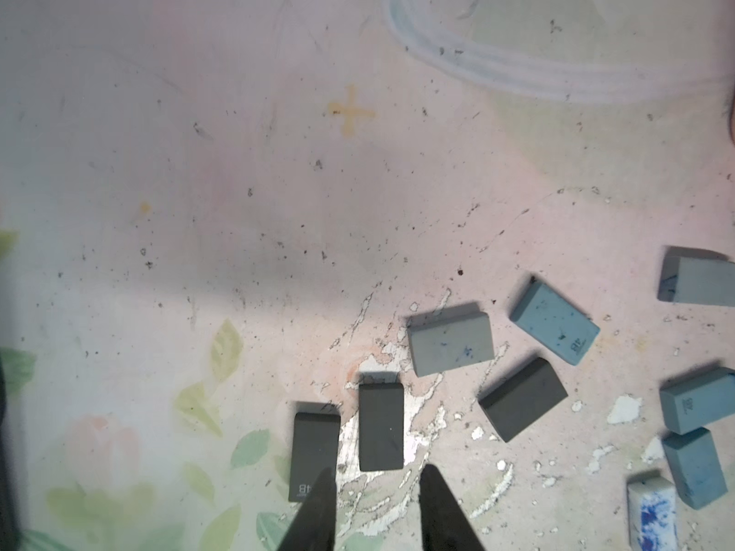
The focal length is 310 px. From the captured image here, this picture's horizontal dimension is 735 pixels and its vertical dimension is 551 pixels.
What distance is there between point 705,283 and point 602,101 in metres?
0.113

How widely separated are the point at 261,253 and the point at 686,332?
0.831ft

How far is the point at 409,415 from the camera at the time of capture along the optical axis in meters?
0.171

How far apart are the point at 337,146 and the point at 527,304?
0.420ft

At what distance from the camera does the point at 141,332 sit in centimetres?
15.9

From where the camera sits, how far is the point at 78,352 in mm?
157

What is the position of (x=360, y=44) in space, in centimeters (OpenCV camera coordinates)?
(-0.3, -10.6, 15.9)

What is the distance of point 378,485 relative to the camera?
171 millimetres

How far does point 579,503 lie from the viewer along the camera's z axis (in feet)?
0.592

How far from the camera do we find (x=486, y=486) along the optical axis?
17.6 centimetres

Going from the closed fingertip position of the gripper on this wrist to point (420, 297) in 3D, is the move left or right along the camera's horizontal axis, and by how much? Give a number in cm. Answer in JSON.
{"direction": "right", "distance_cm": 2.6}

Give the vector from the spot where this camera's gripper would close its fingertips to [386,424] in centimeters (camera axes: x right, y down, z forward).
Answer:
(0.7, 2.0, 7.1)

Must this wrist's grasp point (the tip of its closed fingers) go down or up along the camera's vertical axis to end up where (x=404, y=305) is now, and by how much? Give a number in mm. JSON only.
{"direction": "up", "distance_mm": 40}

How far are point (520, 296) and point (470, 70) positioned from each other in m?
0.115

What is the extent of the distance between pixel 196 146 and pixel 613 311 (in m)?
0.242

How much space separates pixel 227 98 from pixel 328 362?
133mm

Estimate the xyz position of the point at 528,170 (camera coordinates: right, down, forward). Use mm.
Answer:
(88, -53, 168)

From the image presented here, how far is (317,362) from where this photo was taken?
0.543ft

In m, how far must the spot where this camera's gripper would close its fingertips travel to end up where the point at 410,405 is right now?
0.082

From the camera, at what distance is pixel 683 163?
0.570ft

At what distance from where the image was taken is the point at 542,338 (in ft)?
0.541

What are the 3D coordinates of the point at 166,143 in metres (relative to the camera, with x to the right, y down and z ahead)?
(-0.096, -0.059, 0.155)
